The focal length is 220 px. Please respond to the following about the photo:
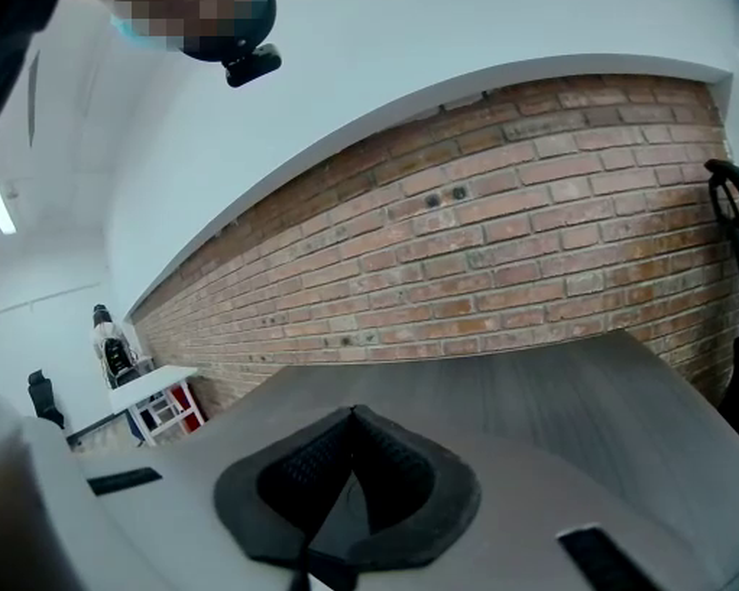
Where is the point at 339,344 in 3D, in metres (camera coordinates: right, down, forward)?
(-0.107, 0.175, 0.760)

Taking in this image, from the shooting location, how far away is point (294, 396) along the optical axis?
24.47 inches

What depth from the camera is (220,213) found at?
26.51 inches

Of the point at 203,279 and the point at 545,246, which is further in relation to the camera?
the point at 203,279

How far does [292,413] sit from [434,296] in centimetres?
50.5

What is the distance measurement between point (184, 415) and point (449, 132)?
1.885 meters

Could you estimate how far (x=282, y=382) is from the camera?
739 mm

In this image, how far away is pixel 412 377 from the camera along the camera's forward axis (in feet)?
1.866

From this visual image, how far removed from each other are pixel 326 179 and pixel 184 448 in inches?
35.53

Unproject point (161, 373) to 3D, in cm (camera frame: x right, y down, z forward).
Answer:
(-158.6, 60.1, 121.5)

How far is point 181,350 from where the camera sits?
1447 mm

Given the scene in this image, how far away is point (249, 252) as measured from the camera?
2.750ft

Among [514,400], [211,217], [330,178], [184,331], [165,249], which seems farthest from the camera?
[184,331]

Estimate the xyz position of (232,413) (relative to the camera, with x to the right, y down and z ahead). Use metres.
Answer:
(-0.436, 0.381, 0.574)

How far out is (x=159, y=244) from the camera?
962 millimetres

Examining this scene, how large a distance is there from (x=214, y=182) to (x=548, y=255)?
108.3cm

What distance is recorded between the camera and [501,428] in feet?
1.038

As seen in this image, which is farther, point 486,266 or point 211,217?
point 211,217

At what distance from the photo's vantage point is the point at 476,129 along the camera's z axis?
44.7cm

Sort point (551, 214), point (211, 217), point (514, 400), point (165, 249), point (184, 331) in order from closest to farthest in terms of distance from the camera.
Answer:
point (514, 400), point (551, 214), point (211, 217), point (165, 249), point (184, 331)

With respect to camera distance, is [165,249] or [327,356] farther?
[165,249]

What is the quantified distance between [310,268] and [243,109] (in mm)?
605

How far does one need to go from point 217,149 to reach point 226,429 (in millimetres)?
947
